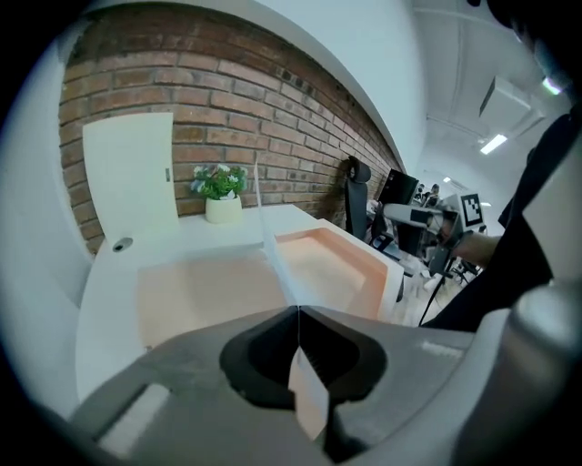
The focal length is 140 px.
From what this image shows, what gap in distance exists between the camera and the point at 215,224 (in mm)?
416

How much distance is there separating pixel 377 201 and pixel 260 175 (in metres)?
1.640

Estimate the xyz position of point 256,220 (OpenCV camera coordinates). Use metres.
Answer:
(-0.142, -0.052, 0.499)

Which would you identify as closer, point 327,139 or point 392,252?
point 327,139

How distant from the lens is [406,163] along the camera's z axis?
1.704 m

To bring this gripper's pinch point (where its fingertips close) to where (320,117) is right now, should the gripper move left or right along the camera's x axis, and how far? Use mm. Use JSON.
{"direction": "right", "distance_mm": 120}

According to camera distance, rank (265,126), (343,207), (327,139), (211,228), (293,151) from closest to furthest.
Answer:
(211,228) → (265,126) → (293,151) → (327,139) → (343,207)

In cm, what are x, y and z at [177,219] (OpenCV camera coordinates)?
(-36.8, -4.6, 35.3)

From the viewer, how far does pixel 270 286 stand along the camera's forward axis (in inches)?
10.83

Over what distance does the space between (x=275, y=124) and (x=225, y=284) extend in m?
0.580

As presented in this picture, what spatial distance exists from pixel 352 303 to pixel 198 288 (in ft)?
1.059

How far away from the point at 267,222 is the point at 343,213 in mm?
978

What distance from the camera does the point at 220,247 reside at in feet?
1.102

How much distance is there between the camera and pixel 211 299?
8.54 inches

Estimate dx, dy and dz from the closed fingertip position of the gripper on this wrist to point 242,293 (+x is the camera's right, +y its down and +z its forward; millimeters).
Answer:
(-110, 61, 135)

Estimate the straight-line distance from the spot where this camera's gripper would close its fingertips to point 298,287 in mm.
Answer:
190

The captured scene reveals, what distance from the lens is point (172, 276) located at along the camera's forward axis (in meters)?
0.229

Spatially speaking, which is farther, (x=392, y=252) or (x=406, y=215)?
(x=392, y=252)

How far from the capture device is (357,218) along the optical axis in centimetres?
90.2

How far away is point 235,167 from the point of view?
0.453 meters

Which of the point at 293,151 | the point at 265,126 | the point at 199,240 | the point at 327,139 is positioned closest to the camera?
the point at 199,240

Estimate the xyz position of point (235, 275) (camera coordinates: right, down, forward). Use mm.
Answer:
(-129, 88, 276)

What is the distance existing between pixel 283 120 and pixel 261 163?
0.662 feet

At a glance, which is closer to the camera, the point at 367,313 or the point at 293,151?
the point at 367,313

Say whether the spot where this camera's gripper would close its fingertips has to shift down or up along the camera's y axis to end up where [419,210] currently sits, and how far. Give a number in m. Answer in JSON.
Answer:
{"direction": "up", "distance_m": 0.092}

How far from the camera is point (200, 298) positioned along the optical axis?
214mm

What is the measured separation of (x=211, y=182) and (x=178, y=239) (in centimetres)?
19.4
